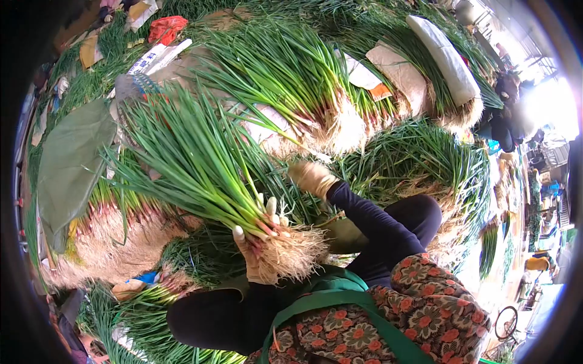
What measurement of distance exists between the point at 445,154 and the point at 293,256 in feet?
2.748

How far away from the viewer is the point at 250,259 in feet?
1.203

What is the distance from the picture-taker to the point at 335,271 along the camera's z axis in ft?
1.407

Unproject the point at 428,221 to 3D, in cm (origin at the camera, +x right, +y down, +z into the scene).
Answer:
(30.9, 9.3, 35.6)

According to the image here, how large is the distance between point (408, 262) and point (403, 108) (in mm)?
785

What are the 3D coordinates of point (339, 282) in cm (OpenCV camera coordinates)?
(9.4, 22.6, 37.1)

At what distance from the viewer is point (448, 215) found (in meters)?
0.483

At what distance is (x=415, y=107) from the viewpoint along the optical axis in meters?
0.753

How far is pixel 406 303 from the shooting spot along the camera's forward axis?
0.162 meters

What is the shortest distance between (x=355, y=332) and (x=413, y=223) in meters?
0.276

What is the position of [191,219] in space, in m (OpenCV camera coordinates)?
(-0.313, 0.109, 0.477)

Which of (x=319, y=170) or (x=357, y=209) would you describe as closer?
(x=357, y=209)

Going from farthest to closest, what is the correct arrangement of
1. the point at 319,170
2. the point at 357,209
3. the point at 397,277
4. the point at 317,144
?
1. the point at 317,144
2. the point at 319,170
3. the point at 357,209
4. the point at 397,277

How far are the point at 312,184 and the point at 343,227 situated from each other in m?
0.177

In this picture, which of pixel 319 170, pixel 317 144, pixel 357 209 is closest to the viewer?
pixel 357 209

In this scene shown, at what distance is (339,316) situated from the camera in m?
0.228

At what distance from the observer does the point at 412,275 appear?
0.709ft

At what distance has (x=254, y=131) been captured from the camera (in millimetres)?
522

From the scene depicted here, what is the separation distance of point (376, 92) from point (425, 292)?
82.0cm

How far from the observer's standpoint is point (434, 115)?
789 mm

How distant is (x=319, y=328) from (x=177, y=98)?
2.239ft
